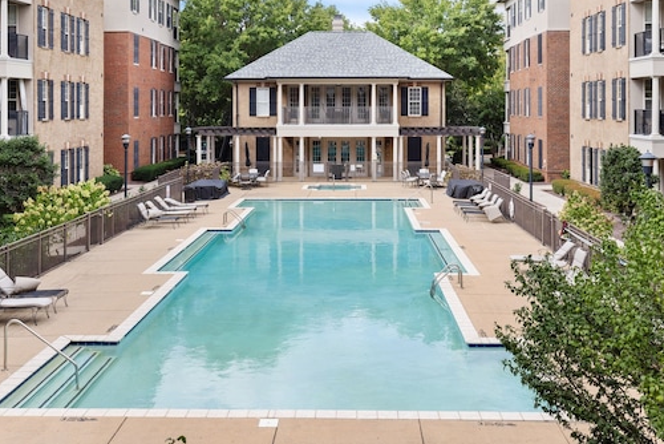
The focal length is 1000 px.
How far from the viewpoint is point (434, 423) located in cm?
1270

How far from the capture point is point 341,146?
194ft

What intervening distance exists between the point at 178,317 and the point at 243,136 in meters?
38.4

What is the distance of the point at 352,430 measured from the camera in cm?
1240

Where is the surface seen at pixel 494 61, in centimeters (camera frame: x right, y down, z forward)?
(1170, -1151, 7215)

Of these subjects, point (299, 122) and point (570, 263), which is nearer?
point (570, 263)

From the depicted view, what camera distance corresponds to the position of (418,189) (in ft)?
164

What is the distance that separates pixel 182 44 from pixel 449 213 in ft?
117

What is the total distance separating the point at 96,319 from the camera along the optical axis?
19.4m

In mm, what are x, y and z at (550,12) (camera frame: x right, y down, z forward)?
(11512, -11022, 52865)

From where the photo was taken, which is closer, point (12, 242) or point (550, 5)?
point (12, 242)

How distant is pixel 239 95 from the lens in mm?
58675

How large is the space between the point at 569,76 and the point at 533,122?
471 cm

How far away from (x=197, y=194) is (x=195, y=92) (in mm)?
25992

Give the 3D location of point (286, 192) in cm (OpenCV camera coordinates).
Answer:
(-226, -147, 4942)

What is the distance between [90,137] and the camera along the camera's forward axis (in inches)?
1845

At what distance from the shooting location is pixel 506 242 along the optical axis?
29.8m

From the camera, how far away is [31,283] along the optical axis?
20.0 meters

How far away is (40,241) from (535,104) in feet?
123

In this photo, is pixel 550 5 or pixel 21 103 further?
pixel 550 5

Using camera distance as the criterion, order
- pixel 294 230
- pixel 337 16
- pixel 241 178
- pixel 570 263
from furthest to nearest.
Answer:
1. pixel 337 16
2. pixel 241 178
3. pixel 294 230
4. pixel 570 263

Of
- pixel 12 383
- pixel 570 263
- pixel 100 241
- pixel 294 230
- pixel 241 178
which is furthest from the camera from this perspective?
pixel 241 178

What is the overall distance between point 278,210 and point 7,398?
2810 cm
